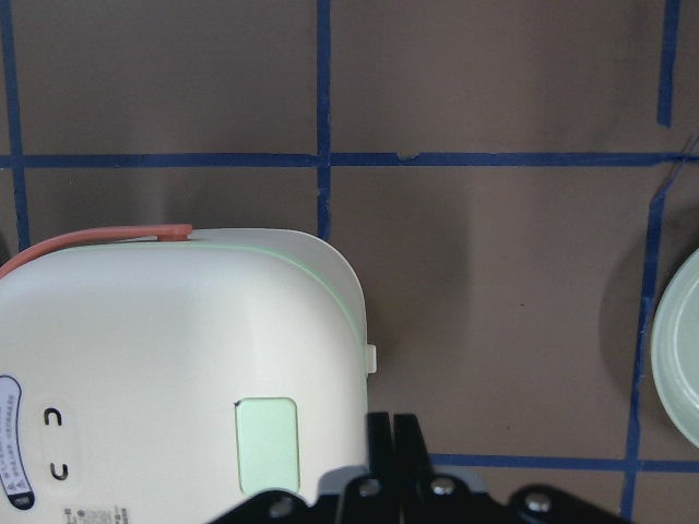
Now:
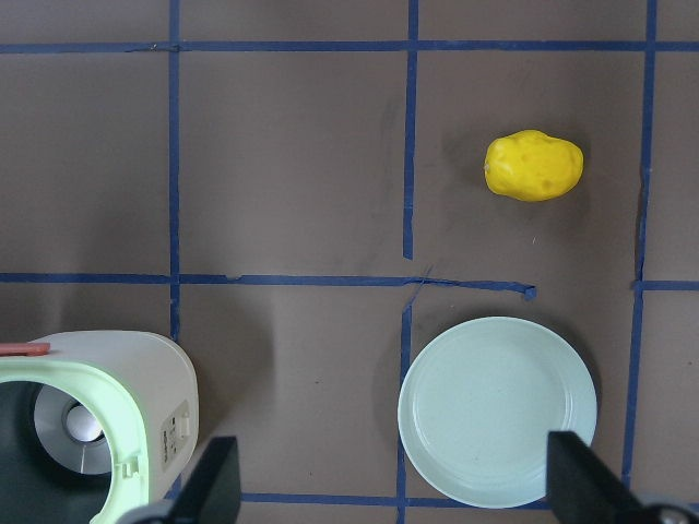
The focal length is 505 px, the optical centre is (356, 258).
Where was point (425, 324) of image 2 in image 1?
[682, 222]
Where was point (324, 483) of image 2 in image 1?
[526, 440]
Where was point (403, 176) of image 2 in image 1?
[664, 1]
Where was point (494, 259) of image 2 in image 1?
out of view
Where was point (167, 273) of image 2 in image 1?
[313, 151]
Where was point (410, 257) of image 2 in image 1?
[666, 123]
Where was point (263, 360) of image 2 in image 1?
[448, 274]
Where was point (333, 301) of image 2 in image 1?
[551, 189]
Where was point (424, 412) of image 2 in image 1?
[679, 343]
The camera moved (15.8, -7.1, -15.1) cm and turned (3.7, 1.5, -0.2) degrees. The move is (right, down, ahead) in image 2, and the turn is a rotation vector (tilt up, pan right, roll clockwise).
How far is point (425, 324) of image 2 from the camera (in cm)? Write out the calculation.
In image 1: (682, 222)
Lens distortion: small
Without the rotation = (682, 222) rotated by (-3.7, -1.5, 0.2) degrees = (663, 256)
Shift in x = 663 − 425 = 238 px
Pixels from centre = 663 − 356 = 307 px
Depth = (focal length × move right − pixels from centre × move ahead) ÷ shift = (505 × 15.8 − 307 × (-15.1)) ÷ 238 = (7979 − (-4635.7)) ÷ 238 = 12614.7 ÷ 238 = 53.0 cm
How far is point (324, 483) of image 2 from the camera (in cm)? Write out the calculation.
In image 1: (526, 440)
Lens distortion: small
Without the rotation = (526, 440) rotated by (-3.7, -1.5, 0.2) degrees = (515, 477)
Shift in x = 515 − 324 = 191 px
Pixels from centre = 515 − 356 = 159 px
Depth = (focal length × move right − pixels from centre × move ahead) ÷ shift = (505 × 15.8 − 159 × (-15.1)) ÷ 191 = (7979 − (-2400.9)) ÷ 191 = 10379.9 ÷ 191 = 54.3 cm
